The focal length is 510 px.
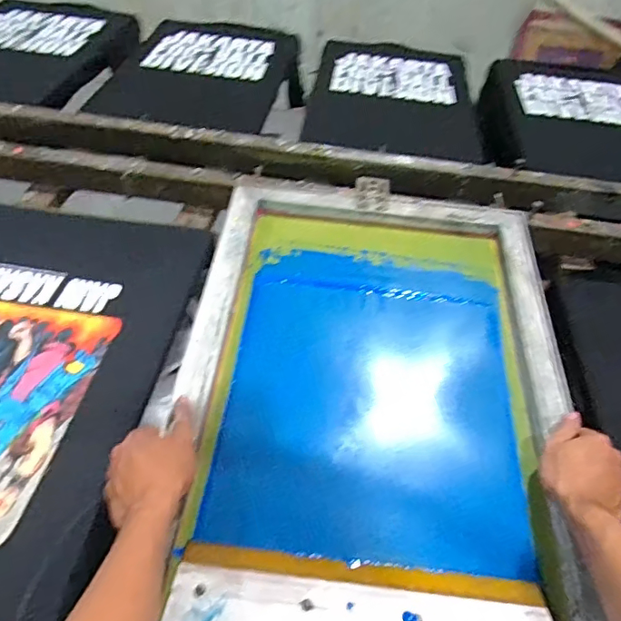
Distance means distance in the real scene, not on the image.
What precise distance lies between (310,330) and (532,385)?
306 millimetres

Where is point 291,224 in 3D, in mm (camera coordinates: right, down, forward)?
(-30, -136, 804)

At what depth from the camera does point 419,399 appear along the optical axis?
2.276 ft

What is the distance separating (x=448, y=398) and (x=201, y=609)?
0.394 metres

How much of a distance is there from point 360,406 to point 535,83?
1.095m

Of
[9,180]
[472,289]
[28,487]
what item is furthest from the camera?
[9,180]

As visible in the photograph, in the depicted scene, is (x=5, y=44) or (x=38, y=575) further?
(x=5, y=44)

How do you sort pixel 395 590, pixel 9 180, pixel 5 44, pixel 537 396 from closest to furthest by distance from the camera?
pixel 395 590, pixel 537 396, pixel 9 180, pixel 5 44

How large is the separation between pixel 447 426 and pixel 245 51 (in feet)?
3.752

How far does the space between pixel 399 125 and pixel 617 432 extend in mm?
904

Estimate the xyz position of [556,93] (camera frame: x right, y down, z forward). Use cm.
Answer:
(62.9, -55.5, 129.6)

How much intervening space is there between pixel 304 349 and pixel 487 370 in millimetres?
254

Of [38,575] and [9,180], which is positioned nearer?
[38,575]

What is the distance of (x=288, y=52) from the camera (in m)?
1.364

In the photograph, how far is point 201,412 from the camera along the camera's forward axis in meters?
0.585

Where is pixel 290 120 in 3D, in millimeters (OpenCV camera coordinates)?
(-46, -448, 1191)

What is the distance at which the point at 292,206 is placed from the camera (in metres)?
0.819

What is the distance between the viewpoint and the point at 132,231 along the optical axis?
928 mm

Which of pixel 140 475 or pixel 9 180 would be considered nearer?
pixel 140 475

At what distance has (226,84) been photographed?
131.5cm

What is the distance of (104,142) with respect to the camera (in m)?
0.936

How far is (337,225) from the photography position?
2.647ft

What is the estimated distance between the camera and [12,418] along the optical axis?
60.1cm
